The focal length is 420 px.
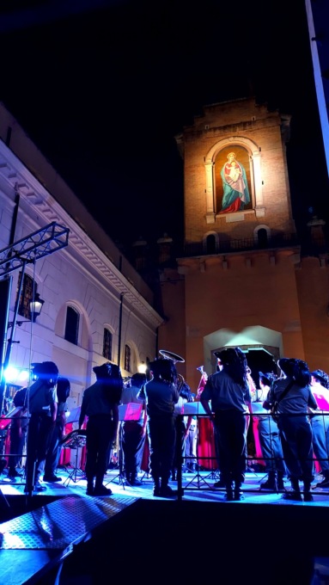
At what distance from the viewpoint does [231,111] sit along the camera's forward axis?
2667 centimetres

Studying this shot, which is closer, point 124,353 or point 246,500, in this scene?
point 246,500

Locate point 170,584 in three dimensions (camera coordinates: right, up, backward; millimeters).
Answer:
(86, -4164, -5969)

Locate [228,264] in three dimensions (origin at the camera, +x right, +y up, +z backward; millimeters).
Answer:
(3677, 1593, -23859)

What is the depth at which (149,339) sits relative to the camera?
2723 cm

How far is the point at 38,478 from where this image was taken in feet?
25.1

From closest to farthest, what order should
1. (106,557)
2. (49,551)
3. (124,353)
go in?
1. (49,551)
2. (106,557)
3. (124,353)

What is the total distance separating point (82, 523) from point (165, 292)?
22646mm

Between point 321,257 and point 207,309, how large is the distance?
7.41 meters

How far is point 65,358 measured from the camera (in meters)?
16.0

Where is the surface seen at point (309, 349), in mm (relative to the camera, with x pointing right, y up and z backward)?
(7884, -3102, -22703)

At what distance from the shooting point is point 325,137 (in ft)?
7.31

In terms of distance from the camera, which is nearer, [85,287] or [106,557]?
[106,557]

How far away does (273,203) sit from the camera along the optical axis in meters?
24.4

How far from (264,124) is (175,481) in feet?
75.7

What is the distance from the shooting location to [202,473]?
38.7 ft

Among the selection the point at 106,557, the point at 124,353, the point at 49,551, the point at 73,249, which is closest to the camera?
the point at 49,551

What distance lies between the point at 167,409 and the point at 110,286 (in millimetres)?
14596

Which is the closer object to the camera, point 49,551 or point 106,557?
point 49,551

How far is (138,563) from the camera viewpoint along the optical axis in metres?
6.12

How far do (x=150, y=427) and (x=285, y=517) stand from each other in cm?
238

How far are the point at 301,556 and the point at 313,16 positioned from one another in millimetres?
6375

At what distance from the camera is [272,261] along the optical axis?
75.6 feet
